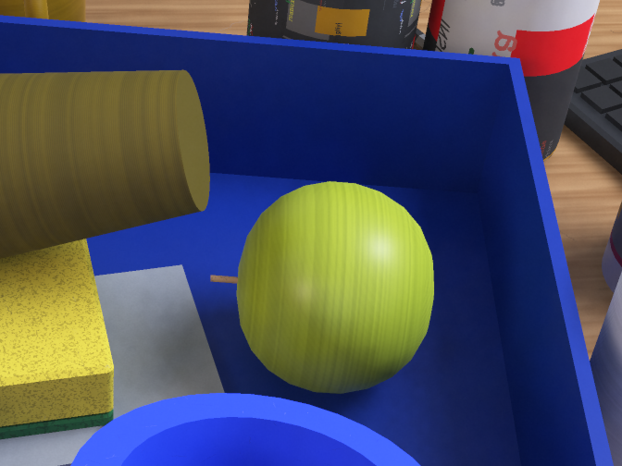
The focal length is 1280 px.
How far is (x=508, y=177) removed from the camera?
0.54 m

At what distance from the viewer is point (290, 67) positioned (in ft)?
1.82

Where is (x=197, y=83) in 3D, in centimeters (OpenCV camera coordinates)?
(-4.9, -6.5, 55.9)

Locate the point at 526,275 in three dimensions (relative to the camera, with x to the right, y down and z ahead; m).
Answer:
(0.082, 0.016, 0.494)

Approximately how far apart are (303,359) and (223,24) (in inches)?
11.42

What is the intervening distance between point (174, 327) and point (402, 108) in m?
0.14

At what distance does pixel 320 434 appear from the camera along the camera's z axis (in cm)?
35.6

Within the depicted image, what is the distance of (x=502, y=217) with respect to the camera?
0.54 meters

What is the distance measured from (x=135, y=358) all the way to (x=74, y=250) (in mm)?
48

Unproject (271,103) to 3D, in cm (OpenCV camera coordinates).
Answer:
(-1.7, -5.7, 56.6)

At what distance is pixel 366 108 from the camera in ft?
1.86

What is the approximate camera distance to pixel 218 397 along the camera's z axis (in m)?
0.36

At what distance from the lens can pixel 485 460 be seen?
0.48 meters

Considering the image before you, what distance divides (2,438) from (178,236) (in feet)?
0.44

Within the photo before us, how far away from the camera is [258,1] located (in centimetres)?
57.0

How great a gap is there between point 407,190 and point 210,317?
126 mm

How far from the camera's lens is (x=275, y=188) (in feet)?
1.93
